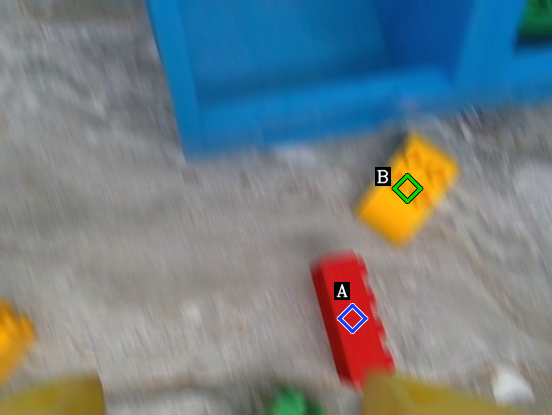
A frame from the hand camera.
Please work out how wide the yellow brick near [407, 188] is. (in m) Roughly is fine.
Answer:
I'd say 0.03 m.
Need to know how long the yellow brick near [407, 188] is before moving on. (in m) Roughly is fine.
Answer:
I'd say 0.06 m.
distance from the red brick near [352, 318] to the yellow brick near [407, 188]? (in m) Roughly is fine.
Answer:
Estimated: 0.08 m.
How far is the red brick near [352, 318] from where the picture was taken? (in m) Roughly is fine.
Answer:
The camera is 0.23 m from the red brick near [352, 318].
